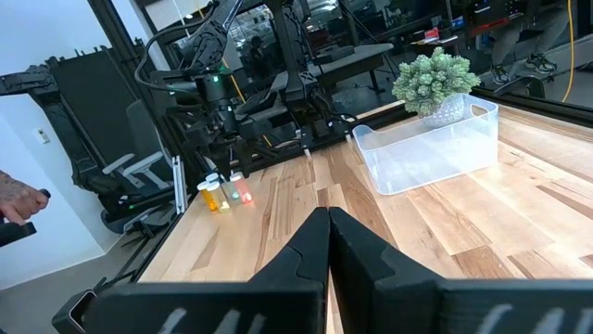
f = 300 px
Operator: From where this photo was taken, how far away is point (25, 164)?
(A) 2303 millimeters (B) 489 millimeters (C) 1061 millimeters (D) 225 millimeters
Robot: (A) 2303 millimeters
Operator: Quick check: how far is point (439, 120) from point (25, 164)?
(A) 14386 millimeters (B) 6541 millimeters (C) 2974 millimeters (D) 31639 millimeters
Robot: (C) 2974 millimeters
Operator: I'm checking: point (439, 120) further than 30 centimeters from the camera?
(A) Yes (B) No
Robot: (A) Yes
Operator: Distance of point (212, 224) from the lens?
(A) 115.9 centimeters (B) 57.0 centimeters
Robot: (B) 57.0 centimeters
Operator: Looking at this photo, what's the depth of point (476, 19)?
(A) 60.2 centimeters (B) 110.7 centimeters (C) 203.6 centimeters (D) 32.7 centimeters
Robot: (C) 203.6 centimeters
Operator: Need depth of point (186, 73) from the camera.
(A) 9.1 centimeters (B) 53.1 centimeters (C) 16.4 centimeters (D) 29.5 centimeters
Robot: (B) 53.1 centimeters
